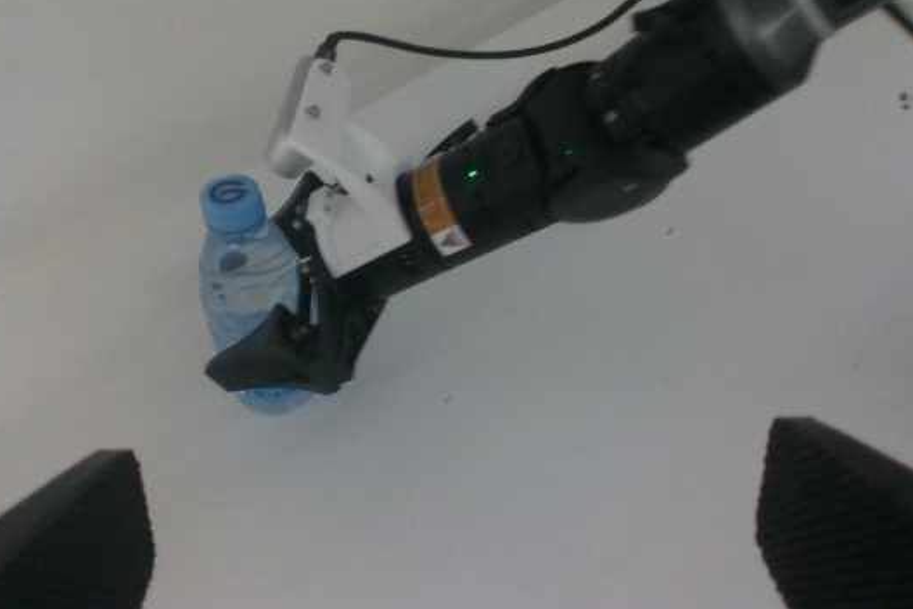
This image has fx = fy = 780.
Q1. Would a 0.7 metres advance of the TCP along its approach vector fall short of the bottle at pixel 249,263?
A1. No.

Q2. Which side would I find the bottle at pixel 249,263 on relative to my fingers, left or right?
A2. left

